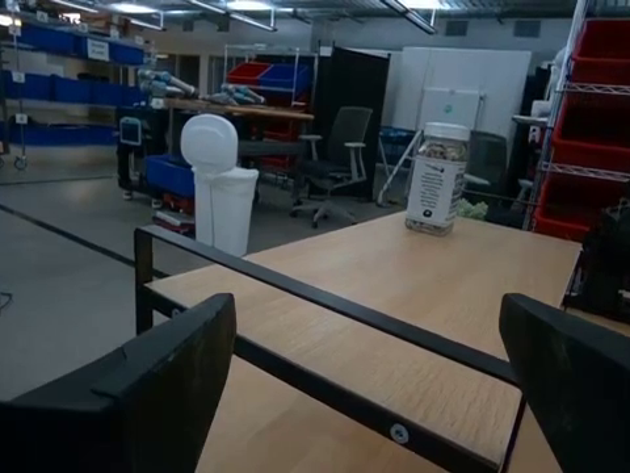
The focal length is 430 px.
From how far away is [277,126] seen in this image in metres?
3.672

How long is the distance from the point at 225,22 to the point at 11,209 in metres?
3.139

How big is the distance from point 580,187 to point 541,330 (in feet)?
5.978

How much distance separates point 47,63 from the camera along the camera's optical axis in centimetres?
448.2

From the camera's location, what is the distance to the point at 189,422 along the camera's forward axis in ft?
0.264

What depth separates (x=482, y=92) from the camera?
4.200m

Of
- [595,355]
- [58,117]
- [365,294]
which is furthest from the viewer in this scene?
[58,117]

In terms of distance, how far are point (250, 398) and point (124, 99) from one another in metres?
5.164

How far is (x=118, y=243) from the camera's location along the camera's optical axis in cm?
289.3

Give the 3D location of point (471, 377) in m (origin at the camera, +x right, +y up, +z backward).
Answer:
(0.068, -0.061, -0.179)

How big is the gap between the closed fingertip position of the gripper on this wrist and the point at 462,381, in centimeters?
9.0

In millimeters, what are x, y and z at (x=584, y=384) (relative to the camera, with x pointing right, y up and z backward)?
(49, -27, -75)

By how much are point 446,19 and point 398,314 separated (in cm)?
515.8

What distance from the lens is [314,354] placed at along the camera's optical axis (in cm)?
18.7

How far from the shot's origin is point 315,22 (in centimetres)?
495.3

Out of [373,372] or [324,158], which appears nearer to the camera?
[373,372]

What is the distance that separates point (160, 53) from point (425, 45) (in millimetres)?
3125

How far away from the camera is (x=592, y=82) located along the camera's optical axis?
1500 millimetres

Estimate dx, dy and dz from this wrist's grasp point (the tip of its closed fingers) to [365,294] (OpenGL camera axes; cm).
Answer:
(1.6, -1.6, -15.2)

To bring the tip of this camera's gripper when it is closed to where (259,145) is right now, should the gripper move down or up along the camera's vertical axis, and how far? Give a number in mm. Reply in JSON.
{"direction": "up", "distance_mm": 692}

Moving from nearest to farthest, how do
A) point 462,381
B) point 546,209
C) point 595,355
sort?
1. point 595,355
2. point 462,381
3. point 546,209

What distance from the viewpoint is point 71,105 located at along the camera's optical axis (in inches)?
182.53

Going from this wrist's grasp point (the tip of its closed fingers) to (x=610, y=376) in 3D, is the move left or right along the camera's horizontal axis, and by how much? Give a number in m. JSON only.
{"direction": "right", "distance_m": 0.035}

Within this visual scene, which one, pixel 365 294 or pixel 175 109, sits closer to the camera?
pixel 365 294

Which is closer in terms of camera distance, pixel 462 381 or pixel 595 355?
pixel 595 355

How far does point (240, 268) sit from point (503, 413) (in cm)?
13.0

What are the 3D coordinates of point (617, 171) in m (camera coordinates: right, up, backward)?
(1.083, 0.233, -1.462)
